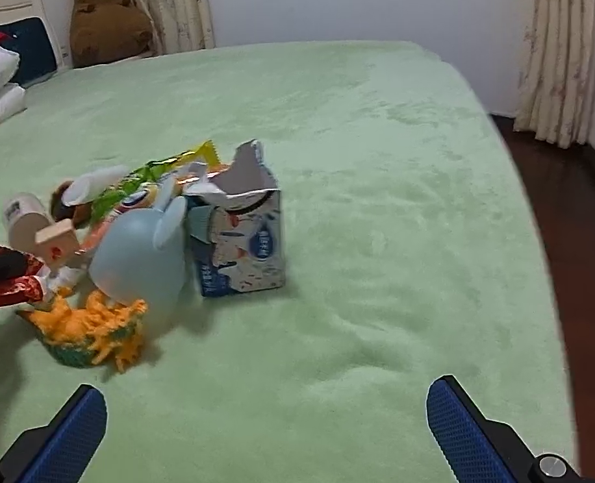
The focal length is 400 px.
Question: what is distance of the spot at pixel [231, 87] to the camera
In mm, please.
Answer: Approx. 838 millimeters.

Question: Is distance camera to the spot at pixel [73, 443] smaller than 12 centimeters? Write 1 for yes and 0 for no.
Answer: 1

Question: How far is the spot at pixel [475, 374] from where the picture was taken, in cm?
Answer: Approx. 21.1 centimeters.

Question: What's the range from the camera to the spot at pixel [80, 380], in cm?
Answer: Approx. 20.0 centimeters.

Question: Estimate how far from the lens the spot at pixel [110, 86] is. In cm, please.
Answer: Approx. 115.9 centimeters.

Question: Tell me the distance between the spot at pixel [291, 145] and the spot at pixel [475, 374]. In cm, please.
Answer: Approx. 35.7 centimeters.

